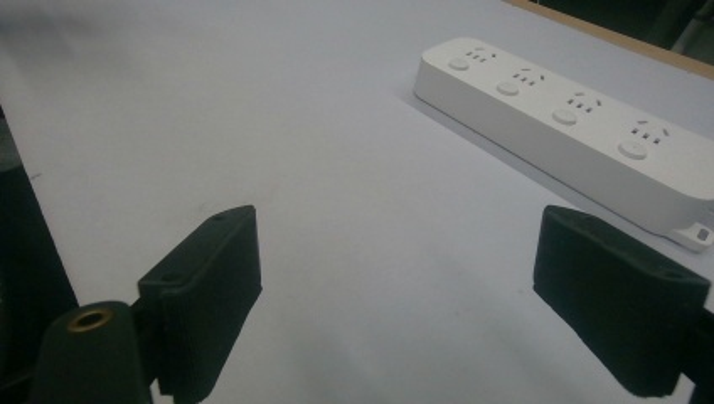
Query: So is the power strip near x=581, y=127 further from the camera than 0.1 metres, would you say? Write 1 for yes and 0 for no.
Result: 1
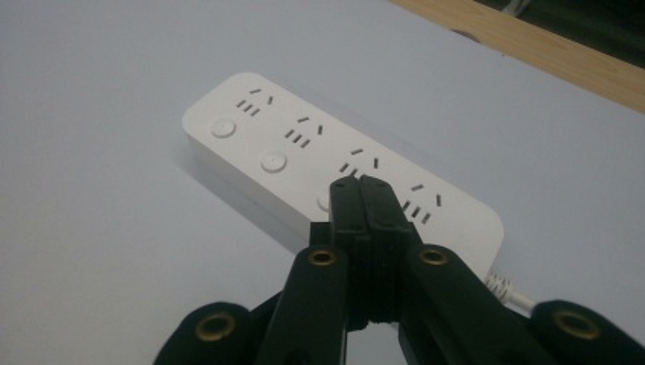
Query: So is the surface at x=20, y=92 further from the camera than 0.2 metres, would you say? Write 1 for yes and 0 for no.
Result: 1
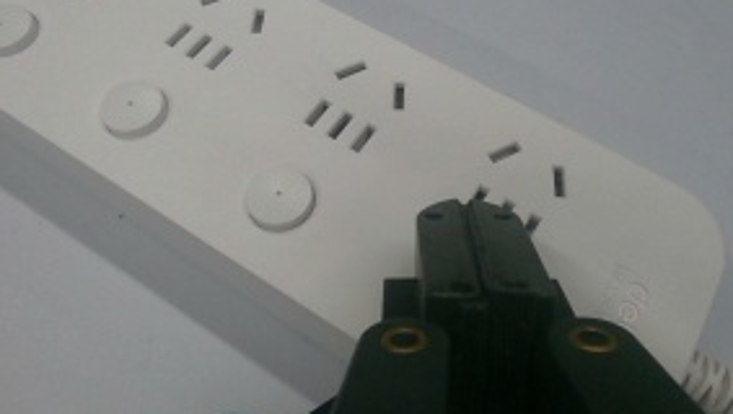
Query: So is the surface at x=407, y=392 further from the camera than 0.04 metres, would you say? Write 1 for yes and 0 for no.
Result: 1
